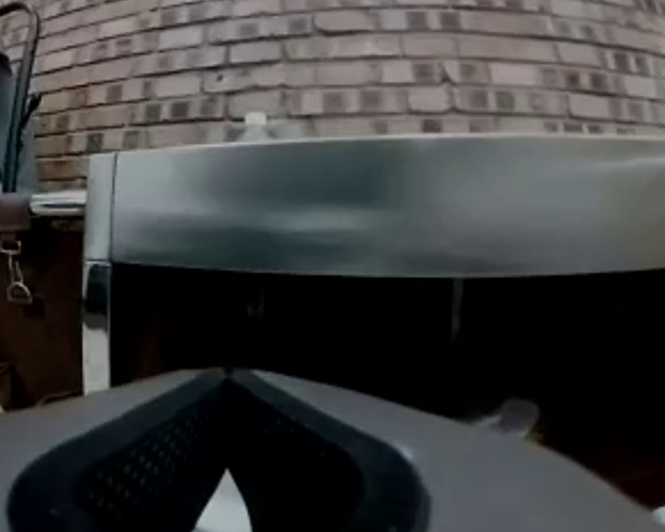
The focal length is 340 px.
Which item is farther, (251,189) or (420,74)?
(420,74)

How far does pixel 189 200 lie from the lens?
7.39 inches

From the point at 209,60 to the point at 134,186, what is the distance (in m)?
0.583

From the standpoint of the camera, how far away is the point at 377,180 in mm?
181

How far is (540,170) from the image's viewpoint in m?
0.176

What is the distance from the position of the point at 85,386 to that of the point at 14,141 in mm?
516

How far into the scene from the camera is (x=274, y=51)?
0.615 metres

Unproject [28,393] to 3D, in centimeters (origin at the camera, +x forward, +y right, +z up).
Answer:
(25.0, -27.6, -14.0)

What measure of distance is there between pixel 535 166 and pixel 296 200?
12.9cm

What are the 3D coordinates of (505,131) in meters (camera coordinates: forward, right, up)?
(0.649, 0.352, 0.246)

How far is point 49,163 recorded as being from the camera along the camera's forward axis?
621 mm

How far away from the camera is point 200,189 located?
0.613ft

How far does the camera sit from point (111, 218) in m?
0.192

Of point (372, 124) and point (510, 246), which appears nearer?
point (510, 246)

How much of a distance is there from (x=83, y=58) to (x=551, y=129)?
1.078m

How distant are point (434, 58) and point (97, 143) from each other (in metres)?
0.757

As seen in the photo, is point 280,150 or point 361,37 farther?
point 361,37

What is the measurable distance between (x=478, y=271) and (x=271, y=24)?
0.687 metres

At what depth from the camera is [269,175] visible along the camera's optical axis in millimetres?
184

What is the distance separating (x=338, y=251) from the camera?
18.6cm

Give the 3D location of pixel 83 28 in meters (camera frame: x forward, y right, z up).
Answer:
(0.584, -0.603, 0.590)
